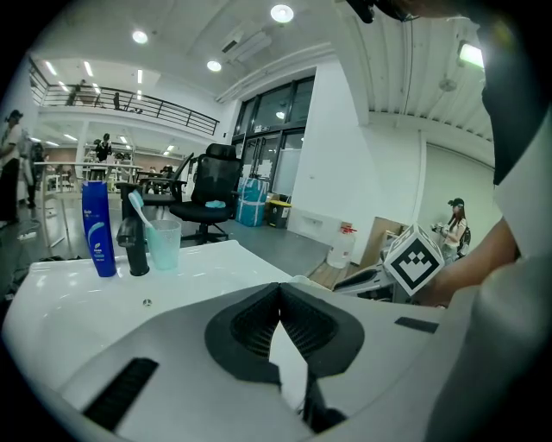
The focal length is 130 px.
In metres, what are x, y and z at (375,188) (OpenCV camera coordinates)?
(1.652, -0.526, 1.851)

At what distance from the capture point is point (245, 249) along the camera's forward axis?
41.7 cm

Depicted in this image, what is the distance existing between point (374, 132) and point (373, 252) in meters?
2.11

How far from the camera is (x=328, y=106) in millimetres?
2162

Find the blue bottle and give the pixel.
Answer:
(98,230)

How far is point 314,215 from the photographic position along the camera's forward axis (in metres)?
2.40

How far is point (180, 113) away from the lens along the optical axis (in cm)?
331.2

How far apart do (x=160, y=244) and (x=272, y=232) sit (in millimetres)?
2097

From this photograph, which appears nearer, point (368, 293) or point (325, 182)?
point (368, 293)

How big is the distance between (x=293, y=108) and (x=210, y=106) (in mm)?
3656

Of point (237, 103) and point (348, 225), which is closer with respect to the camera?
point (348, 225)

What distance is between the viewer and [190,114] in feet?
11.66

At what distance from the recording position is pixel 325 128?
2.27m

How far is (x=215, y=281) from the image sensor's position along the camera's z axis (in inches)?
10.21

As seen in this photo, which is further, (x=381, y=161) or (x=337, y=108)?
(x=337, y=108)

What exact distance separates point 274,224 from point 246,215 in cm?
62.5

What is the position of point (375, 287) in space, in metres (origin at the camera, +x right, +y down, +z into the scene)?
(0.155, 0.106, 0.163)

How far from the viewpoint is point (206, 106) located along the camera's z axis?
3903 mm
